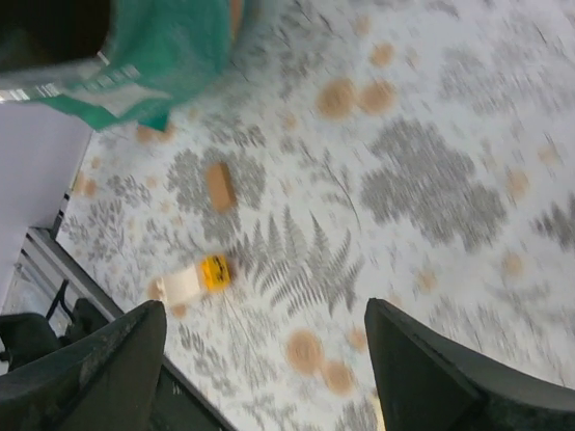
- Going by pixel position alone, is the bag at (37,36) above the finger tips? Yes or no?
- yes
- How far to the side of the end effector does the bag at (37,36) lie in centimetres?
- left 12.3 cm
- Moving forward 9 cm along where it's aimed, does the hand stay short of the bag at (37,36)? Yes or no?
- yes
